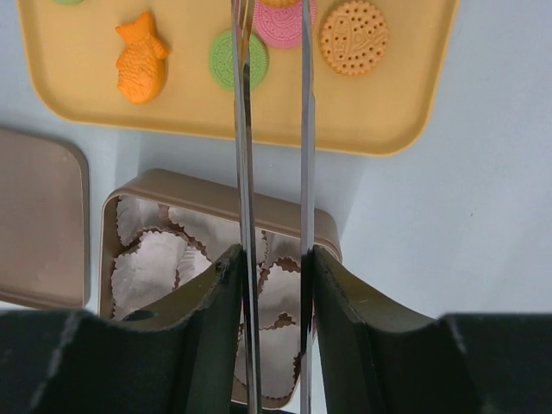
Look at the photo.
Shifting the gripper to the camera's right: is that moving closer to the orange cookie near (141, 65)?
Answer:
no
Should an alarm that triggers when the orange cookie near (141, 65) is right of the gripper in the camera view stay silent?
Answer:
yes
